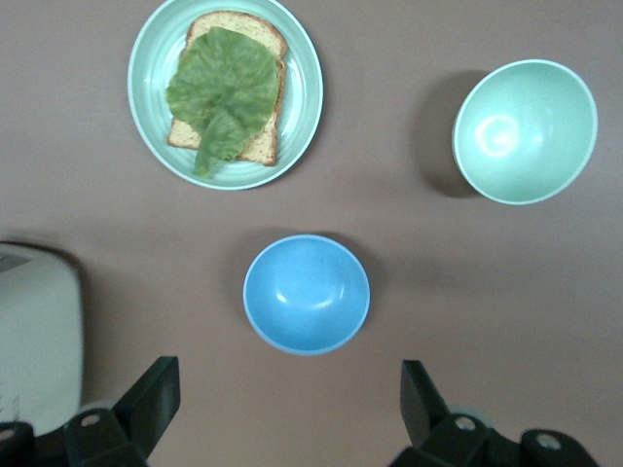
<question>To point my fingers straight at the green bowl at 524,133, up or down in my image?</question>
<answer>Up</answer>
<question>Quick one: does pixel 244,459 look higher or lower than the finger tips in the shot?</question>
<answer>Lower</answer>
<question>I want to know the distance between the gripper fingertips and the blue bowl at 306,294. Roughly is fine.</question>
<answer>29 cm</answer>
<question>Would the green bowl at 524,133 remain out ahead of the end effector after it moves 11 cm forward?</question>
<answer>Yep</answer>
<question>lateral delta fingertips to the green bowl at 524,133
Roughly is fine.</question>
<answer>Right 23 cm</answer>
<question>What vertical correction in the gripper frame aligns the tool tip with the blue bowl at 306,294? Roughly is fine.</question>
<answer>Down 3 cm</answer>
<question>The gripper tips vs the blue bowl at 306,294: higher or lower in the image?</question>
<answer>Lower</answer>
